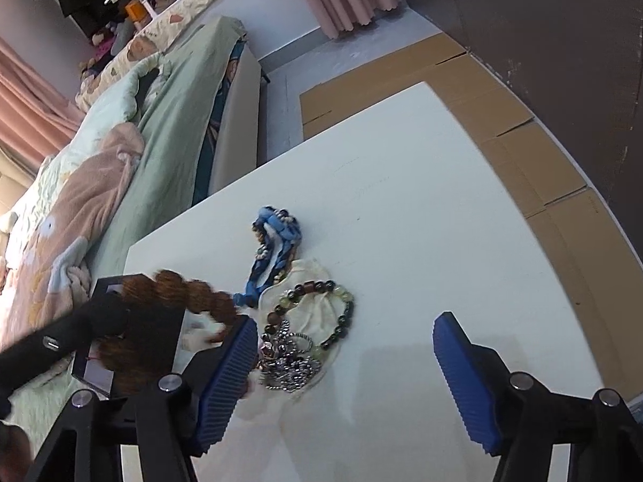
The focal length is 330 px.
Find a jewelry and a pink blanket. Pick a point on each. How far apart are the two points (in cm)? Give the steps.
Jewelry: at (283, 223), depth ≈ 24.8 cm
Pink blanket: at (66, 235), depth ≈ 45.0 cm
Offset across the image ≈ 47.1 cm
Depth offset = 45.0 - 24.8 = 20.2 cm
Distance = √(offset across the image² + depth offset²) = √(47.1² + 20.2²) = 51.2 cm
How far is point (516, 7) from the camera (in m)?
0.548
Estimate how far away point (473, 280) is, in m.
0.184
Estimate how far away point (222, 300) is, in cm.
15.3
